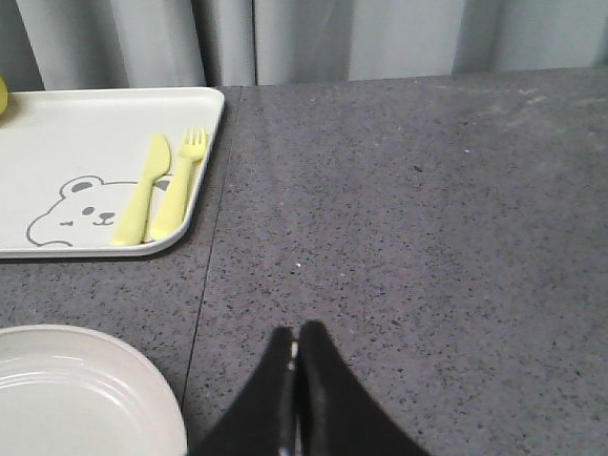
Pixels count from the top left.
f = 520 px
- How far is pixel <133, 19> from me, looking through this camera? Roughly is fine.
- 57 cm
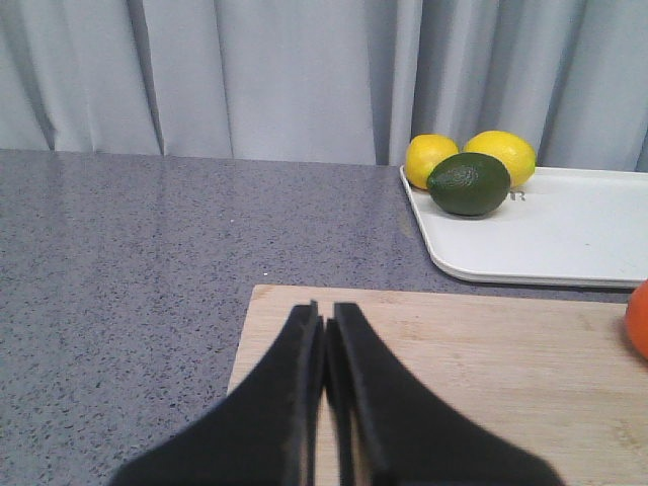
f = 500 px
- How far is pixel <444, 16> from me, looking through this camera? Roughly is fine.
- 62 cm
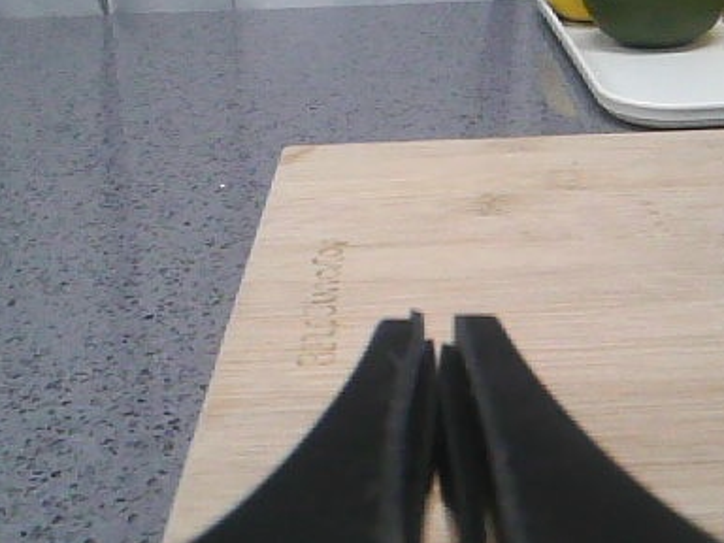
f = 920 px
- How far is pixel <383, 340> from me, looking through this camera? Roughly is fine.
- 12 cm
